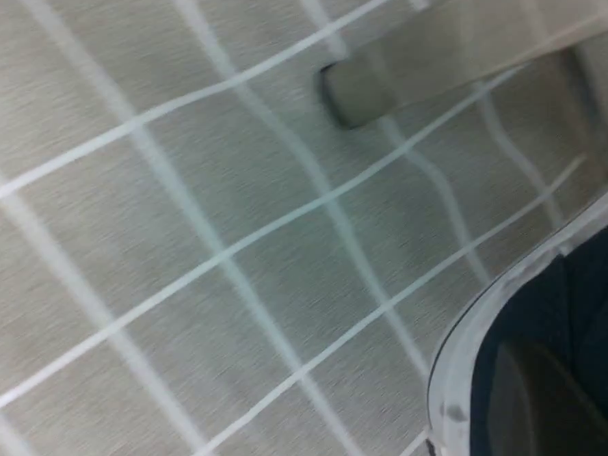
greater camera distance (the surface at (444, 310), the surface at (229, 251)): the surface at (444, 310)
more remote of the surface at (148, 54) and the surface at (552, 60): the surface at (552, 60)
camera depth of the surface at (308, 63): 209 mm
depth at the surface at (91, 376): 181 mm
